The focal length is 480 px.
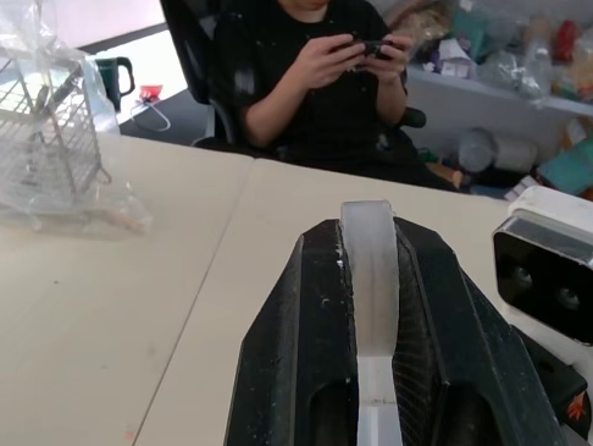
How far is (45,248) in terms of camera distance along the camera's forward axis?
435 mm

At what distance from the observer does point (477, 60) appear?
1.436 m

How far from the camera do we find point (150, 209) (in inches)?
20.09

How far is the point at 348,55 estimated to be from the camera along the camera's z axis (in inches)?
34.24

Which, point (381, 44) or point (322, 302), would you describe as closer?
point (322, 302)

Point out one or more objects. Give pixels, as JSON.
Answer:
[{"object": "person", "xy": [327, 39]}]

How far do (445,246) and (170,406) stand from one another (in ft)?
0.952

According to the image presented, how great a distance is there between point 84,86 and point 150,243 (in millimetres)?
154

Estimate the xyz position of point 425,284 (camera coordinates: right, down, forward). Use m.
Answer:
(0.020, 0.009, 0.073)

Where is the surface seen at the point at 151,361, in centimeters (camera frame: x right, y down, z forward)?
(-10.4, 9.9, 35.4)

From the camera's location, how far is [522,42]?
4.675ft

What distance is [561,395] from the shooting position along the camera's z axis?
16.0 cm

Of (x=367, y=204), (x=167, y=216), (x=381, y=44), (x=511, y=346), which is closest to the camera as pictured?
(x=511, y=346)

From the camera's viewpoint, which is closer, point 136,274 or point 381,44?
point 136,274

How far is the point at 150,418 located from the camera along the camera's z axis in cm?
31.6

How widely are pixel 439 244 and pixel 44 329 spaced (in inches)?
14.06

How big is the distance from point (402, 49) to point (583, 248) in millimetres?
833

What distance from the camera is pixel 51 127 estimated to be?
393 mm
